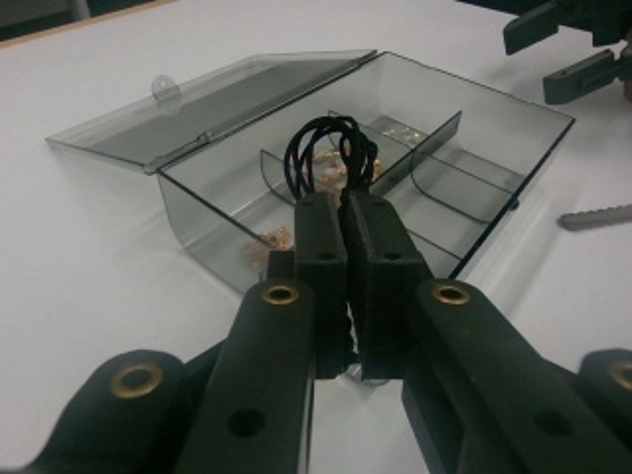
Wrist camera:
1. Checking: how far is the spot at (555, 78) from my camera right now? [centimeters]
27.3cm
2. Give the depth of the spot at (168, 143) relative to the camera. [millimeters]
269mm
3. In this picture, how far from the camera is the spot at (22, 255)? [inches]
7.8in
